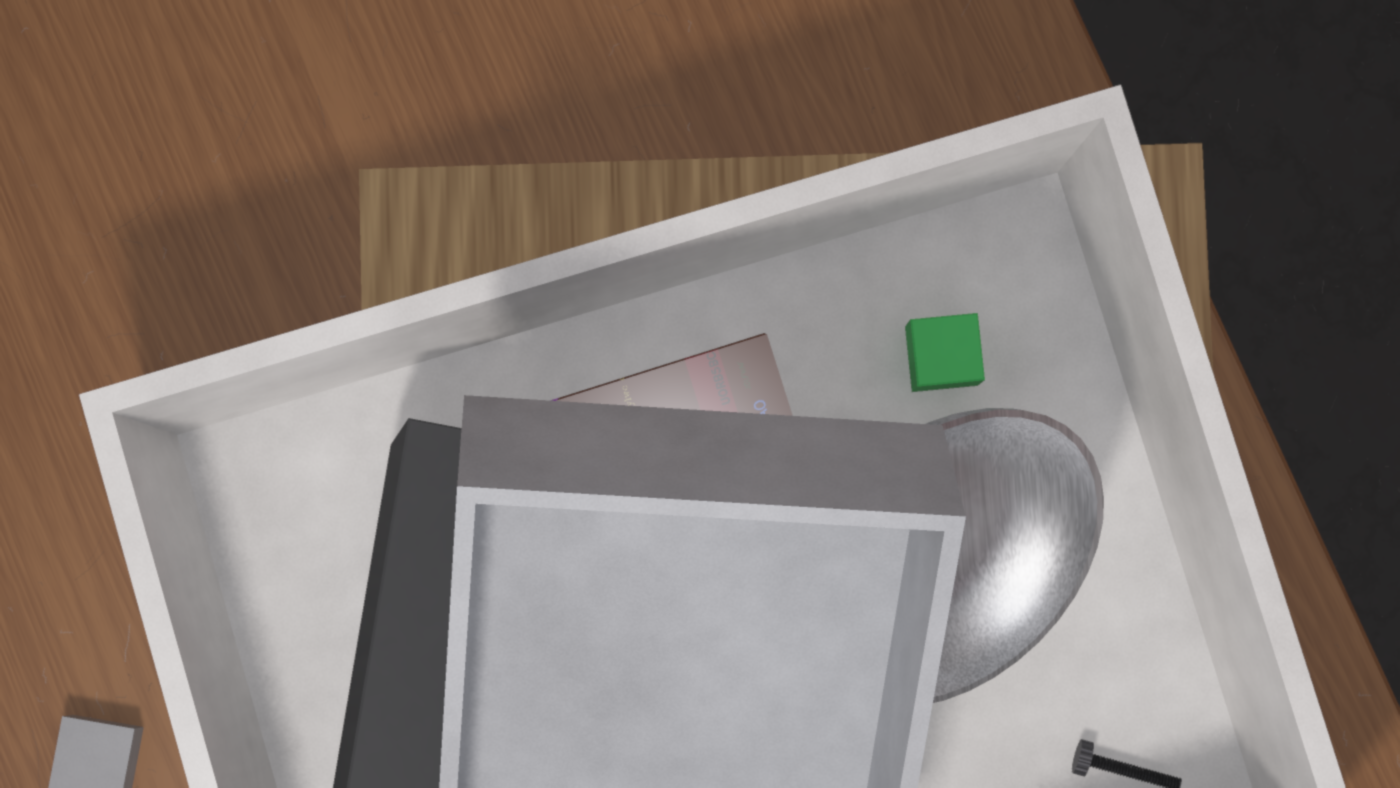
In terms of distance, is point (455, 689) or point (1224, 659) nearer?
point (455, 689)

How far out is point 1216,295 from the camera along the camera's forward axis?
1.89 m

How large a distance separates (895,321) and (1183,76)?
933 millimetres

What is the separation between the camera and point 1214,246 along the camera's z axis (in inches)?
74.43

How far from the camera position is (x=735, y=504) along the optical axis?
0.79 metres

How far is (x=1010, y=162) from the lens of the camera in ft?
3.19

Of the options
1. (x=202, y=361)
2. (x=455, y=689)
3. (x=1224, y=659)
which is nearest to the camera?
(x=455, y=689)

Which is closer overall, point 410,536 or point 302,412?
point 410,536

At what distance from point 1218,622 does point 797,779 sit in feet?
0.64

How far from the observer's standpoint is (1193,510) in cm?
97.7

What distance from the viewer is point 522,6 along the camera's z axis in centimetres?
105.3

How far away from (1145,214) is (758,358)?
0.15 meters

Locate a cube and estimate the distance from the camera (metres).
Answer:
(944, 352), 1.011 metres

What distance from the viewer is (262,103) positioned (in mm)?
1049

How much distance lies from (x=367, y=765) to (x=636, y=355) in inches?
8.42

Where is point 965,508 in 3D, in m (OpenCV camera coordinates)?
(0.098, 0.042, 0.931)

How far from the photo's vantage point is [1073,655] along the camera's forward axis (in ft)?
3.37

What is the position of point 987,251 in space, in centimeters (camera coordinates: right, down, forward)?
(11.9, -5.9, 104.2)
